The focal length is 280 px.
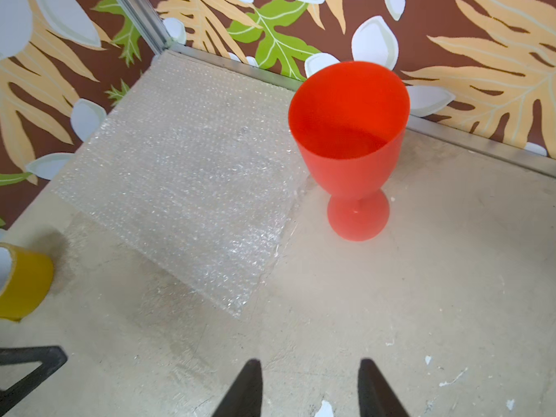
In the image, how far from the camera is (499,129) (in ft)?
1.064

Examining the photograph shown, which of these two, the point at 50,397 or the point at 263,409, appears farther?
the point at 50,397

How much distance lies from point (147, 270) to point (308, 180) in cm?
24.2

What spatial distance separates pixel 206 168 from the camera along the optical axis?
1.415 ft

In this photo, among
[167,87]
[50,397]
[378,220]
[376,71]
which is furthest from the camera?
[167,87]

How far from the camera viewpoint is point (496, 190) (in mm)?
294

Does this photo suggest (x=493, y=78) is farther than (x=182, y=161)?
No

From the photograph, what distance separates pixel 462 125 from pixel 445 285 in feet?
0.683

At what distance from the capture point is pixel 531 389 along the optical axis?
0.218m

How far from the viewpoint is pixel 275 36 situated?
1.446ft

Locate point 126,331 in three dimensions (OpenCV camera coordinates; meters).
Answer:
(-0.185, 0.142, 0.363)

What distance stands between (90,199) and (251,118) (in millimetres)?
280

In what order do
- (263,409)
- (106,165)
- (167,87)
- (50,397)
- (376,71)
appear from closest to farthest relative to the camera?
(376,71)
(263,409)
(50,397)
(106,165)
(167,87)

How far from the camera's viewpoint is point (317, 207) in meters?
0.351

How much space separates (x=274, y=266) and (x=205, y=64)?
38.9 cm

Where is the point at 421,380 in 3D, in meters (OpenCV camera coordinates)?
(0.137, 0.152, 0.247)

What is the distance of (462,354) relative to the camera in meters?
0.244

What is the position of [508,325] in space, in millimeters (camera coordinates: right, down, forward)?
(222, 105, 242)

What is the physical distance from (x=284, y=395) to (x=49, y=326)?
33.3 centimetres

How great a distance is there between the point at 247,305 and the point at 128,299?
6.49 inches

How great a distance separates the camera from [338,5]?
334mm

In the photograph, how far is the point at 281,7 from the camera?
39.0 cm

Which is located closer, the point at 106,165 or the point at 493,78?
the point at 493,78
